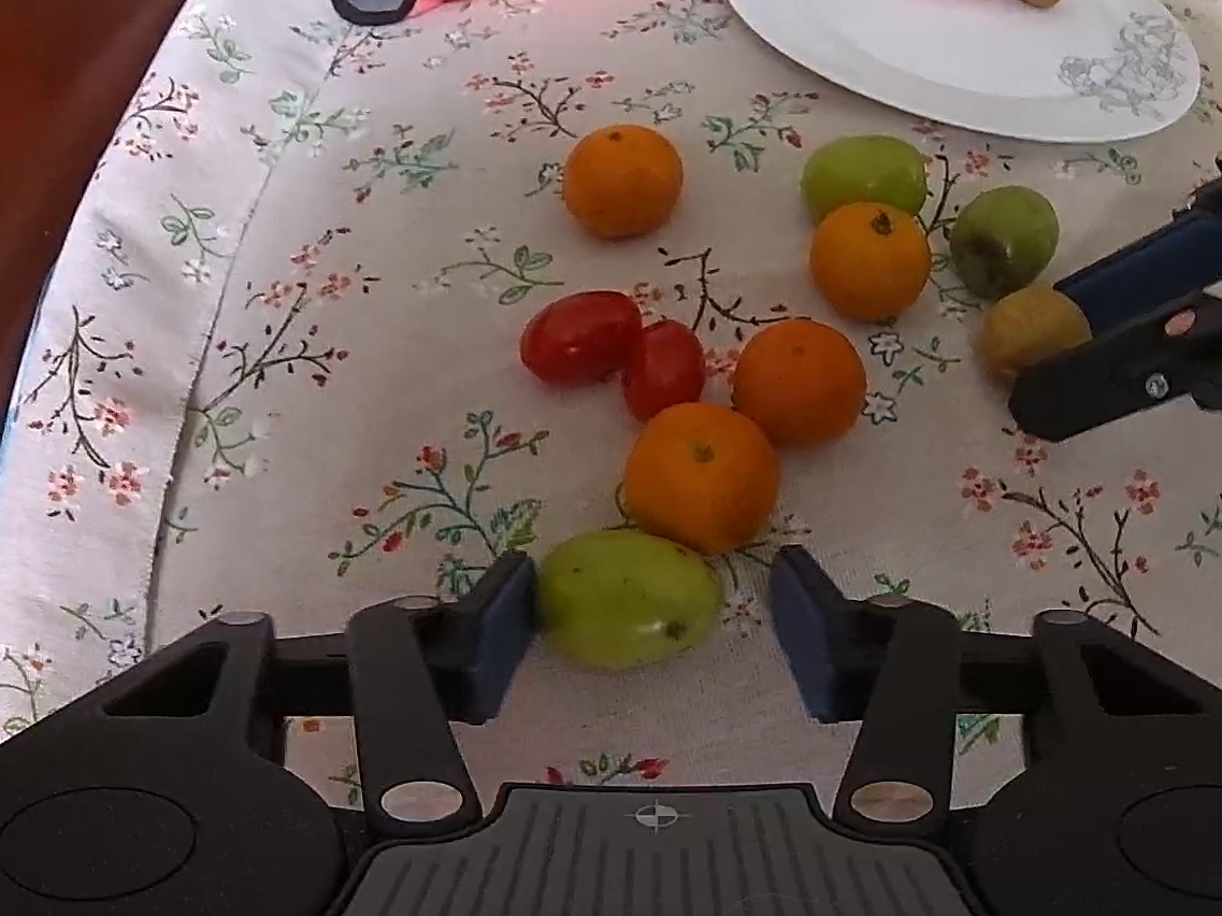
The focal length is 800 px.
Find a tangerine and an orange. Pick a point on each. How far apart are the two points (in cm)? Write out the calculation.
Tangerine: pixel (618, 172), depth ~ 21.2 cm
Orange: pixel (702, 468), depth ~ 16.1 cm
Difference across the image ~ 7.6 cm
Depth difference = 21.2 - 16.1 = 5.1 cm
Total distance = sqrt(difference across the image**2 + depth difference**2) = sqrt(7.6**2 + 5.1**2) = 9.2 cm
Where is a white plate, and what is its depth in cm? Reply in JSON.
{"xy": [1102, 65], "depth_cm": 27.3}
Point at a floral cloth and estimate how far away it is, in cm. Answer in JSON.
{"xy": [278, 404], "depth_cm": 20.1}
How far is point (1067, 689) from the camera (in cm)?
7.4
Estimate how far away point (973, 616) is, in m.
0.16
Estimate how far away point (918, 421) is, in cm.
19.0
